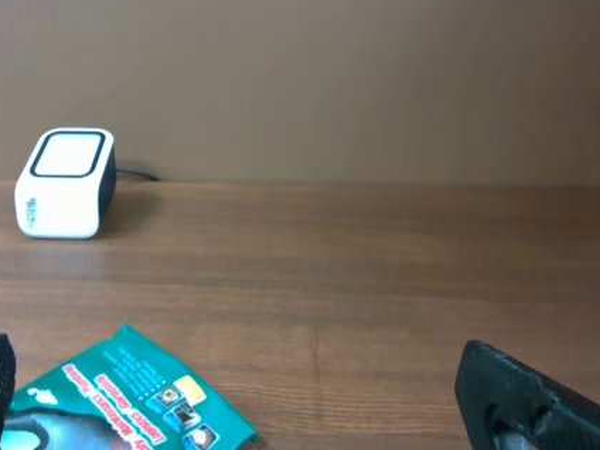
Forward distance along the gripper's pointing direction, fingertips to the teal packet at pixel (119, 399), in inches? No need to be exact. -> 5
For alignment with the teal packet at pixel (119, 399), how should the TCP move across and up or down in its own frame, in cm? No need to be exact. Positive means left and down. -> 7, 16
